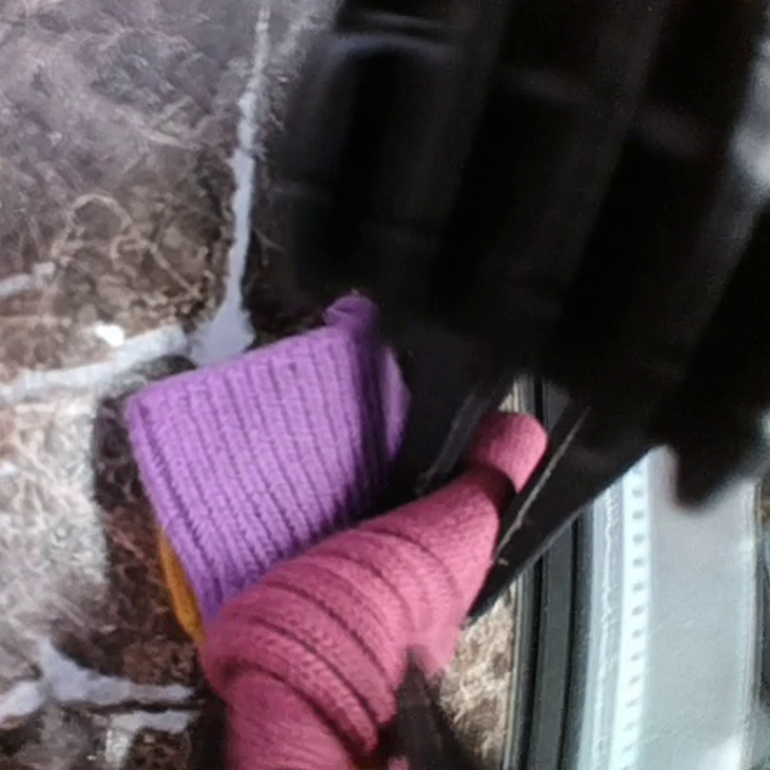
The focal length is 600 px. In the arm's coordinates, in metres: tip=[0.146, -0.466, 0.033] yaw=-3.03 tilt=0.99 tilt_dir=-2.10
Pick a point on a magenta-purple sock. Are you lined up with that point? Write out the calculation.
Magenta-purple sock: at (266, 447)
Going straight down, the gripper lands at: (260, 651)
Gap right in the image ≈ -0.012 m
Gap up in the image ≈ 0.037 m
Image right, in the arm's axes = (cos(yaw), sin(yaw)) = (cos(-3.03), sin(-3.03)) = (-0.994, -0.111)
Image up, in the arm's axes = (-sin(yaw), cos(yaw)) = (0.111, -0.994)
Move = gap right × image right + gap up × image up = -0.012 × (-0.994, -0.111) + 0.037 × (0.111, -0.994) = (0.016, -0.035) m
Goal = tip + move = (0.146, -0.466) + (0.016, -0.035) = (0.162, -0.501) m
Length of the move = √(0.016² + (-0.035)²) = 0.038 m
Lined up (within 0.02 m)? 0.038 ≥ 0.02, so no
